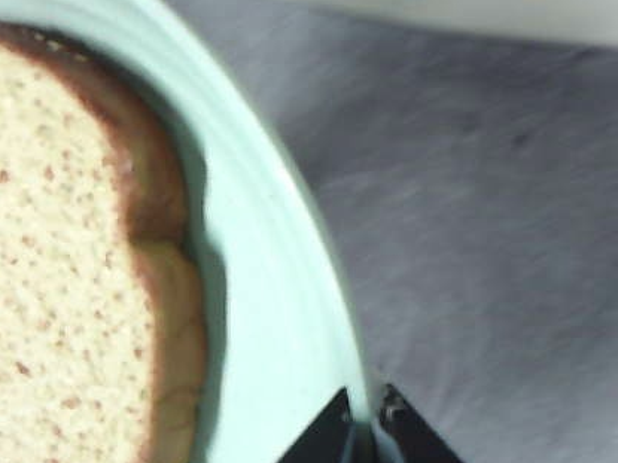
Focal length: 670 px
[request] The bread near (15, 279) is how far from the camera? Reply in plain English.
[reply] The camera is separated from the bread near (15, 279) by 166 mm.
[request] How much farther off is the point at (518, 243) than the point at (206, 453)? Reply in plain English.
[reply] The depth of the point at (518, 243) exceeds that of the point at (206, 453) by 112 mm.
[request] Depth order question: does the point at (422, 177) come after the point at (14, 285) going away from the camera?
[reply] yes
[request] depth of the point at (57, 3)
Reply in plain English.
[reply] Relative to the camera, the point at (57, 3) sits at a depth of 161 mm.
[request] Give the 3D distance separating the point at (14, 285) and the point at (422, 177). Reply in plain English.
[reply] The point at (14, 285) and the point at (422, 177) sit about 189 mm from each other.
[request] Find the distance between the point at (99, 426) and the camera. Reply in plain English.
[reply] The camera's distance to the point at (99, 426) comes out to 161 mm.
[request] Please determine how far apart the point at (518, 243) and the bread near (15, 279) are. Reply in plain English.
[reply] The distance from the point at (518, 243) to the bread near (15, 279) is 196 mm.
